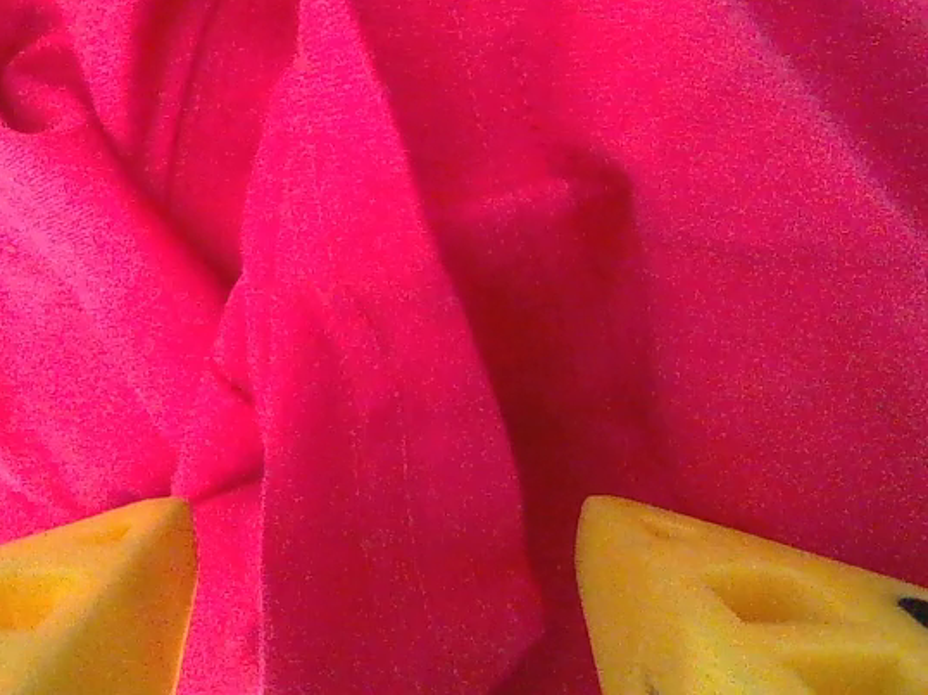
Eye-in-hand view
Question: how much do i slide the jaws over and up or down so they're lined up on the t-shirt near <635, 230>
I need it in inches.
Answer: 1.5 to the right and 1.3 up

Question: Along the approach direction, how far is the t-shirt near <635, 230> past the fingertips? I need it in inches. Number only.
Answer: 1.1

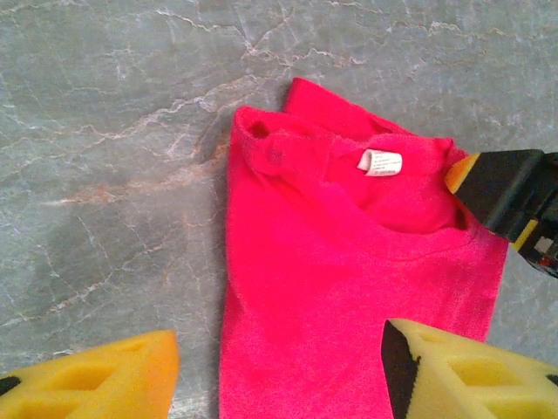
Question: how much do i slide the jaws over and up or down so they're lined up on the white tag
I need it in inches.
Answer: 2.7 to the right and 0.0 up

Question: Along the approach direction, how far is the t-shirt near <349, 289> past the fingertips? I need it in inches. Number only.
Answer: 4.8

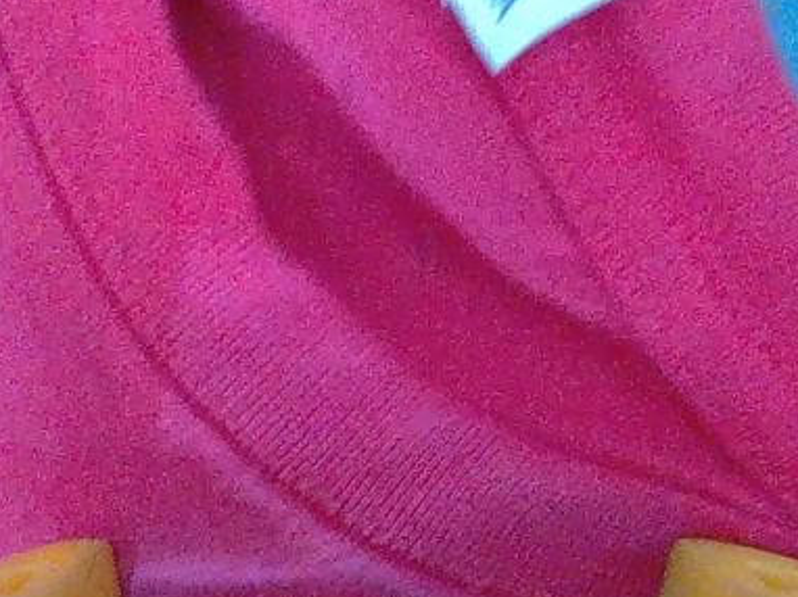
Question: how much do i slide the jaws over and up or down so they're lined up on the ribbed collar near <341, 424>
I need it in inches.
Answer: 0.2 to the left and 0.8 up

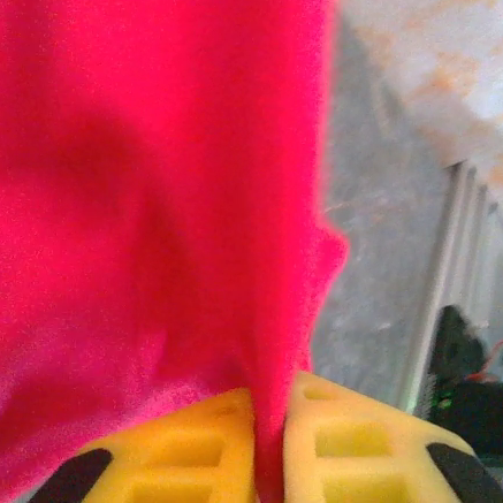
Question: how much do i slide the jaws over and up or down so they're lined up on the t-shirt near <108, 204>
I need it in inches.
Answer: 2.5 to the left and 0.1 up

